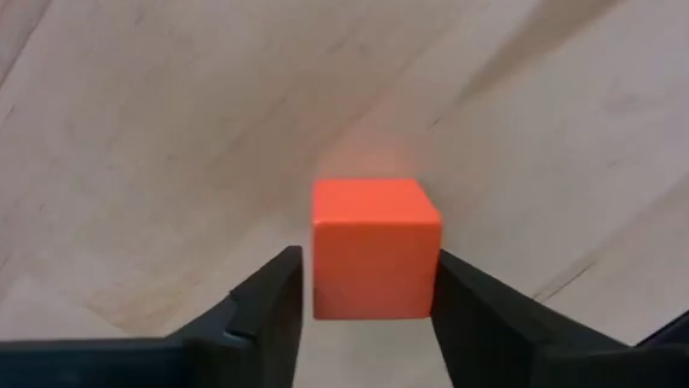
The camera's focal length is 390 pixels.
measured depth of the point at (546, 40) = 105 millimeters
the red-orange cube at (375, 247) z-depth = 90 millimeters
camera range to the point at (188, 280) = 126 millimeters
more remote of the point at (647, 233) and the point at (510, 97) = the point at (647, 233)
